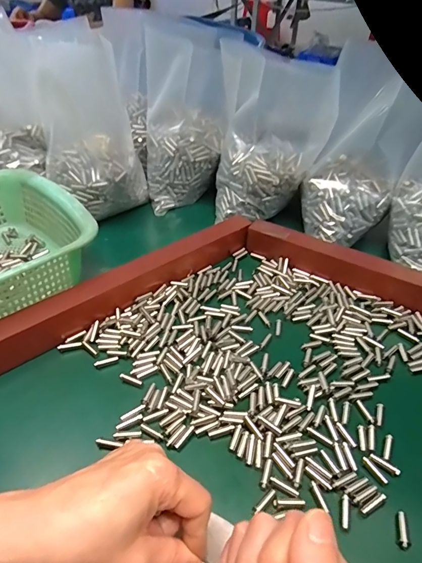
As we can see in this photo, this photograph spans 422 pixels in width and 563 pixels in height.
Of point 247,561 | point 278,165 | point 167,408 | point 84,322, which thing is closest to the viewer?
point 247,561

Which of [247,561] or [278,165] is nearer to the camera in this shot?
[247,561]

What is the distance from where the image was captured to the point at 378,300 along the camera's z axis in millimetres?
401

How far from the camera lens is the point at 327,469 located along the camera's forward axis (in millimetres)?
274

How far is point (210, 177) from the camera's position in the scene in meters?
0.551

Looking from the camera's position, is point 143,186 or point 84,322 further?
point 143,186

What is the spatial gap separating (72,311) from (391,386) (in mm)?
295

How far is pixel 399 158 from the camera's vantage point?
0.418m

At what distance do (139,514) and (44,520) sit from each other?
0.047 metres

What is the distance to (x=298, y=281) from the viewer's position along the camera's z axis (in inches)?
16.87

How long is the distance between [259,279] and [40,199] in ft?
0.923

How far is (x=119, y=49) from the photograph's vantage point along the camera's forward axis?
1.752 feet

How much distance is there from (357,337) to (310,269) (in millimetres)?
105

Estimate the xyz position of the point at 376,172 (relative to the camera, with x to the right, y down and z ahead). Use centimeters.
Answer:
(21.3, -14.0, 48.7)

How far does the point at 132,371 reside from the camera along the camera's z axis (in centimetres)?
33.5

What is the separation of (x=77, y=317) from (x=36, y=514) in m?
0.193

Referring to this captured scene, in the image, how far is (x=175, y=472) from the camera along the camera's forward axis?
8.36 inches

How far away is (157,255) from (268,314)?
5.25 inches

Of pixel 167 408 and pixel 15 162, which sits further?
pixel 15 162

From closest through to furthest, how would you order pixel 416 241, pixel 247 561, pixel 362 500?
pixel 247 561 < pixel 362 500 < pixel 416 241

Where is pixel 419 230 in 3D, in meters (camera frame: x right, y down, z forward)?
(0.227, -0.056, 0.412)

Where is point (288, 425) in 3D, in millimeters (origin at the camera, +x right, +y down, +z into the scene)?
(62, 114, 299)

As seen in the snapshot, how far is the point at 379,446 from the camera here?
28.8 centimetres
